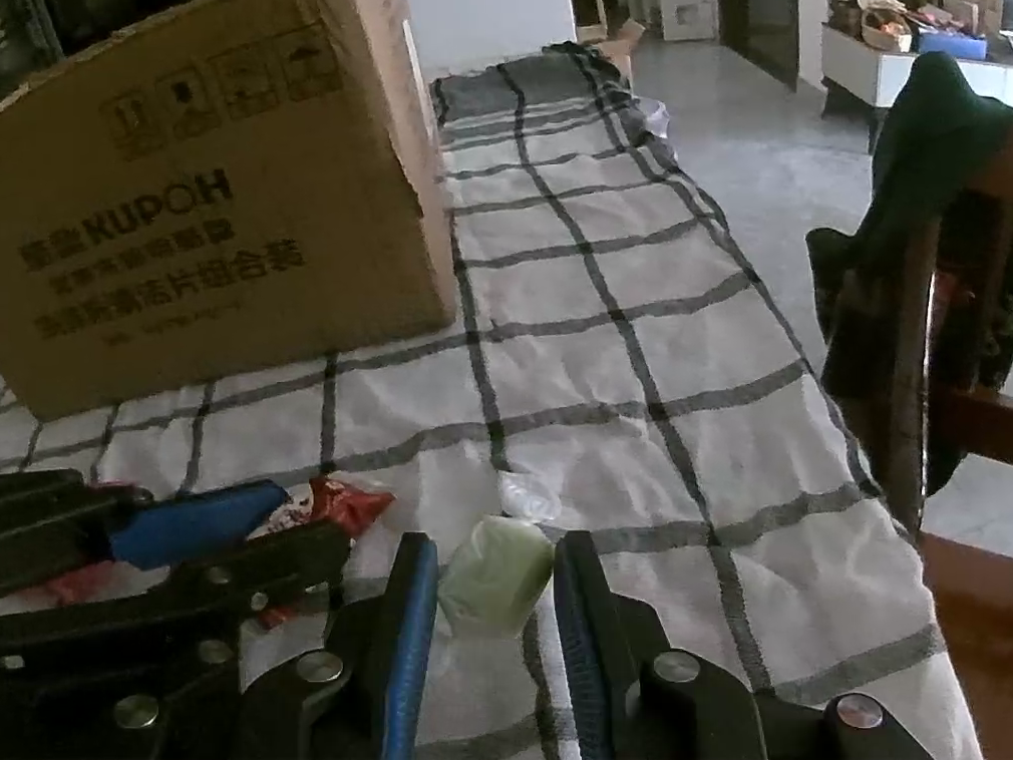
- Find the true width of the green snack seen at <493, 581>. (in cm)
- 1.9 cm
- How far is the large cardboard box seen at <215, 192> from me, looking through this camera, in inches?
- 7.5 in
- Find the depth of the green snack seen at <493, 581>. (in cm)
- 11.4 cm
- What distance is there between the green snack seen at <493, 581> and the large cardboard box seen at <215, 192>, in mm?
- 161 mm
